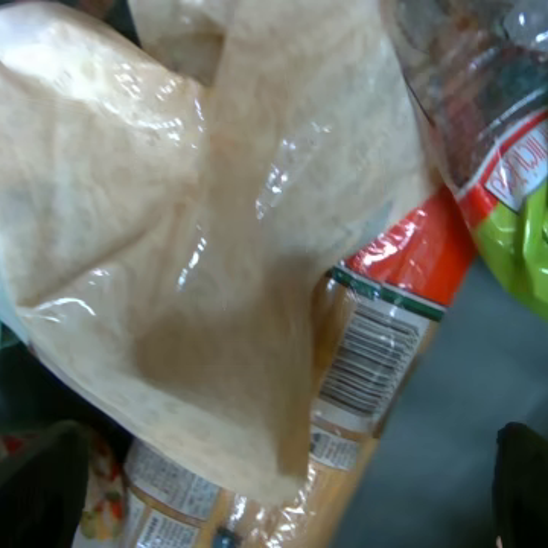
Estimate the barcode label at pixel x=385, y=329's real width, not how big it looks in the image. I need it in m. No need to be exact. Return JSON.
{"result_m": 0.02}
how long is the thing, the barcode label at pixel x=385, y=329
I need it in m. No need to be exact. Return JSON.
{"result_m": 0.04}
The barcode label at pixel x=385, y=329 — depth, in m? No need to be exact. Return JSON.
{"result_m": 0.16}
